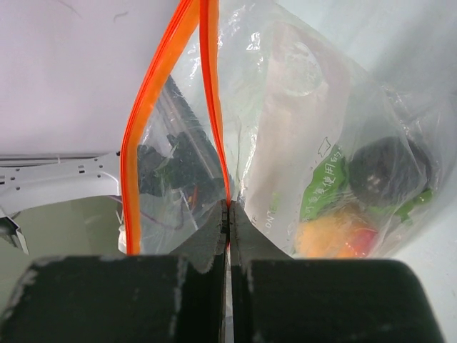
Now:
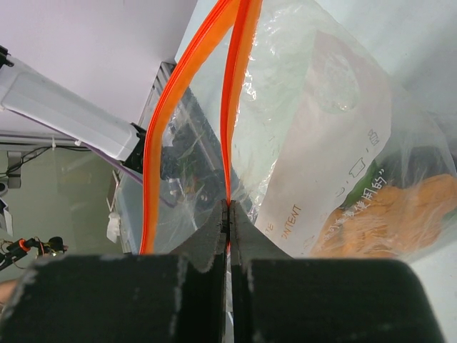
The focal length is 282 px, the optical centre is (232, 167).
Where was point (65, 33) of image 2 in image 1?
[60, 57]
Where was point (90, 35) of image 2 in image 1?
[84, 56]
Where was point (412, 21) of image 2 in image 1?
[385, 17]
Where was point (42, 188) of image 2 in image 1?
[57, 205]
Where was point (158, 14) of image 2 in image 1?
[147, 29]
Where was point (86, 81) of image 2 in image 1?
[85, 100]
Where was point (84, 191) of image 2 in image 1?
[97, 205]
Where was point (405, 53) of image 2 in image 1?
[381, 49]
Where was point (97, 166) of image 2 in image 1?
hidden
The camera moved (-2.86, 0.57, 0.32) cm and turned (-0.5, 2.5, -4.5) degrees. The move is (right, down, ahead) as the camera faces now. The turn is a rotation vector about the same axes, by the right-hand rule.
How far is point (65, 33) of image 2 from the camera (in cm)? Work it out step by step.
Same point in image 1: (60, 57)
Lens distortion: small
Without the rotation = (60, 57) rotated by (0.5, -2.5, 4.5) degrees = (52, 37)
Shift in x = 52 - 65 = -13 px
Pixels from centre = 52 - 232 = -180 px
Depth = (focal length * move right - pixels from centre * move ahead) / shift = (282 * (-2.86) - (-180) * 0.32) / (-13) = (-806.52 - (-57.6)) / (-13) = -748.92 / (-13) = 57.6 cm
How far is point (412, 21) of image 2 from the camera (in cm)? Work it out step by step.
Same point in image 1: (385, 17)
Lens distortion: small
Without the rotation = (385, 17) rotated by (0.5, -2.5, 4.5) degrees = (381, 29)
Shift in x = 381 - 412 = -31 px
Pixels from centre = 381 - 232 = 149 px
Depth = (focal length * move right - pixels from centre * move ahead) / shift = (282 * (-2.86) - 149 * 0.32) / (-31) = (-806.52 - 47.68) / (-31) = -854.2 / (-31) = 27.6 cm
